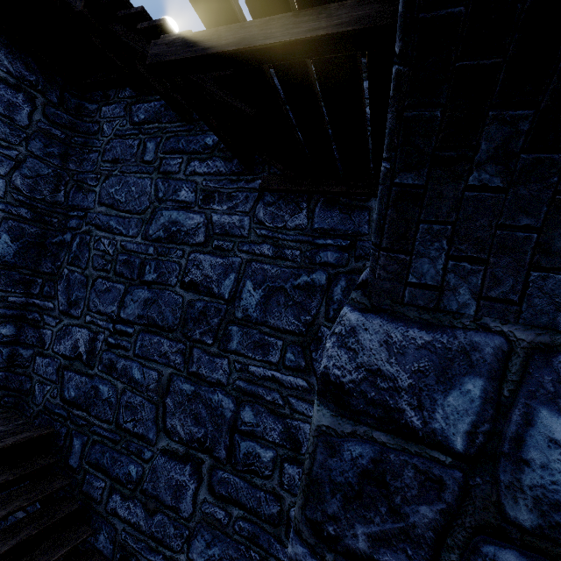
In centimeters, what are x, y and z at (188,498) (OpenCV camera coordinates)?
(-117, 275, 354)

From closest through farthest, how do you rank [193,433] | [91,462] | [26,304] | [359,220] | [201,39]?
[201,39]
[359,220]
[193,433]
[91,462]
[26,304]

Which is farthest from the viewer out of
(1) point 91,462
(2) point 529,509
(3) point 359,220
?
(1) point 91,462

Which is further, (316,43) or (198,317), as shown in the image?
(198,317)

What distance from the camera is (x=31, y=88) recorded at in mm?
4711

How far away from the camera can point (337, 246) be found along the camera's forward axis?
333cm

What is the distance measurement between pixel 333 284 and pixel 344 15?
2.39m

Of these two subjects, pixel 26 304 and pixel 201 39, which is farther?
pixel 26 304

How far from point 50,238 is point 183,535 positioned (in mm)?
5200

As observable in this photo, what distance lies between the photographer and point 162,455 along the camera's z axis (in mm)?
3758

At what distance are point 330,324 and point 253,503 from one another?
2254mm

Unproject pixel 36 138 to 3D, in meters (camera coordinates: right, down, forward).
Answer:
(-4.24, -2.48, 4.88)

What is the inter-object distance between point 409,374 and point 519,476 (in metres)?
0.59

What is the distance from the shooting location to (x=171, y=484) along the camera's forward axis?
3652 millimetres

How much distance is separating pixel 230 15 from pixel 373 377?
2.08 m

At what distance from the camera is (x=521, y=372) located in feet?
4.27

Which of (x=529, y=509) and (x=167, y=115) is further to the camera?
(x=167, y=115)

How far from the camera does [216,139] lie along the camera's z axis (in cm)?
420

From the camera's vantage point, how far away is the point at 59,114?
511 centimetres

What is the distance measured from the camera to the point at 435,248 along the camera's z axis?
146 centimetres

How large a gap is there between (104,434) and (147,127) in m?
4.91

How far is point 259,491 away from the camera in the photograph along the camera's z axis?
3248mm

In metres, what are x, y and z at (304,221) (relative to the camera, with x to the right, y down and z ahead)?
(0.30, -0.74, 3.52)
